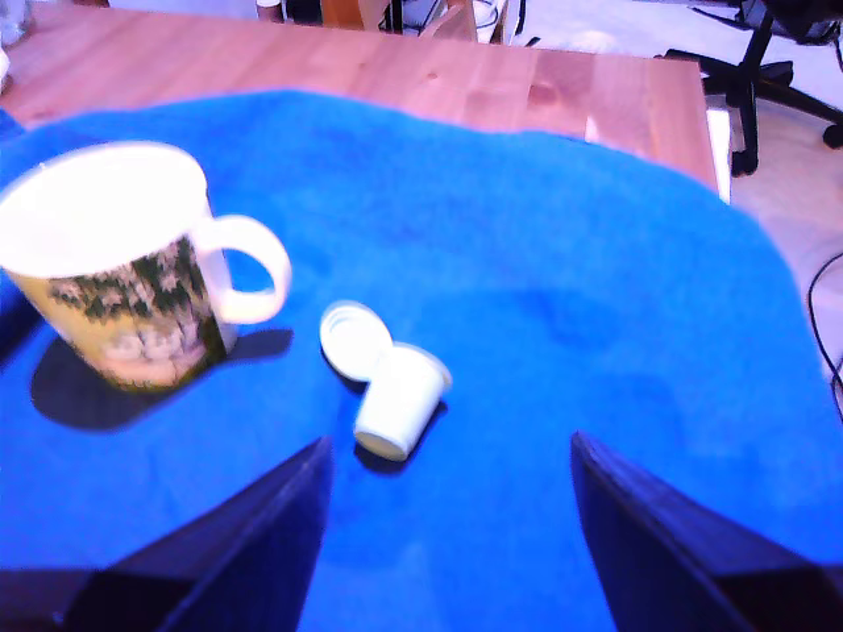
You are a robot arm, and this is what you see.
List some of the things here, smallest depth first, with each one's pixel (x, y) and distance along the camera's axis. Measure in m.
- white printed mug: [117, 246], 0.218 m
- black office chair: [748, 80], 1.714 m

